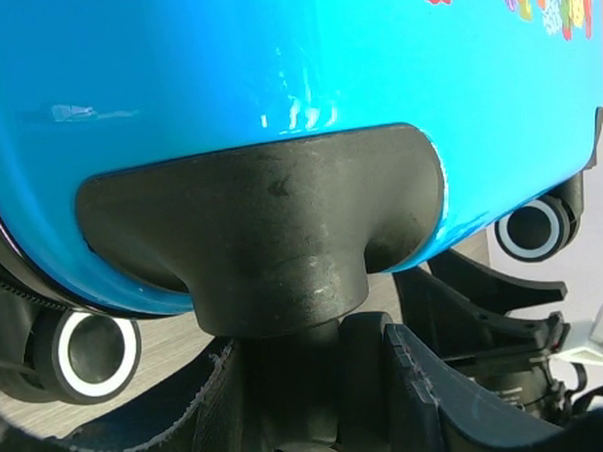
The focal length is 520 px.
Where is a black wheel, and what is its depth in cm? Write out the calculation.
Location: (83, 354)
Endpoints: (30, 349), (137, 368)
Size in pixels = sqrt((137 - 30)**2 + (368 - 349)**2) = 109 px
True size ~ 5.0 cm
Depth = focal length * true size / size in pixels = 520 * 5.0 / 109 = 23.9 cm
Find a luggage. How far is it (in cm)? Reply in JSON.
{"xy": [233, 130], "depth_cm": 10.1}
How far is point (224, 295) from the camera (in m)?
0.114
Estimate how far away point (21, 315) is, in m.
0.236
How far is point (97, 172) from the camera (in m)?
0.108
